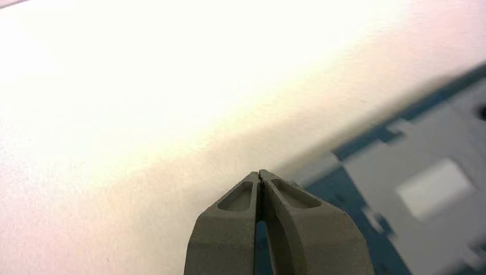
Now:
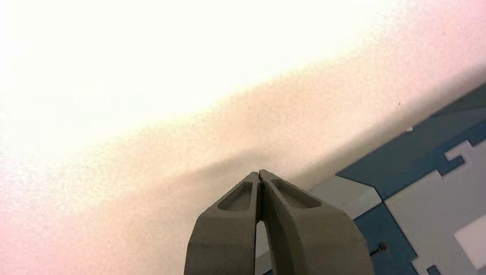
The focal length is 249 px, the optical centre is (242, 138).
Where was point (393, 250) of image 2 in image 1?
[349, 203]
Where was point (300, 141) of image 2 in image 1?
[284, 134]
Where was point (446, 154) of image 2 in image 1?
[387, 128]
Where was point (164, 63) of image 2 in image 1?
[172, 71]
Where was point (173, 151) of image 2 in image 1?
[177, 142]
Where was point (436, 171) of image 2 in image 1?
[381, 141]
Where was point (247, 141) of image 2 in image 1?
[239, 134]
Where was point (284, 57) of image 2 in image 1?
[270, 66]
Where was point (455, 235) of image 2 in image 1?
[396, 189]
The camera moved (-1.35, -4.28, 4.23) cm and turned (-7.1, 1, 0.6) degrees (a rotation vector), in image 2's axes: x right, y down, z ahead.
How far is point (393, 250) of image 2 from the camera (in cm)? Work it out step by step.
Same point in image 1: (349, 203)
Lens distortion: small
With the camera's turn undone = (349, 203) rotated by (7.1, -1, -0.6) degrees = (342, 170)
Shift in y = 170 − 250 = -80 px
Pixels from centre = 170 − 138 = 32 px
Depth = (focal length × move down − pixels from centre × move ahead) ÷ shift = (249 × (-4.28) − 32 × 4.23) ÷ (-80) = (-1065.72 − 135.36) ÷ (-80) = -1201.08 ÷ (-80) = 15.0 cm
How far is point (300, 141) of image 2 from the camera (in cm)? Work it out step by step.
Same point in image 1: (284, 134)
Lens distortion: small
With the camera's turn undone = (284, 134) rotated by (7.1, -1, -0.6) degrees = (280, 103)
Shift in y = 103 − 141 = -38 px
Pixels from centre = 103 − 138 = -35 px
Depth = (focal length × move down − pixels from centre × move ahead) ÷ shift = (249 × (-4.28) − (-35) × 4.23) ÷ (-38) = (-1065.72 − (-148.05)) ÷ (-38) = -917.67 ÷ (-38) = 24.1 cm
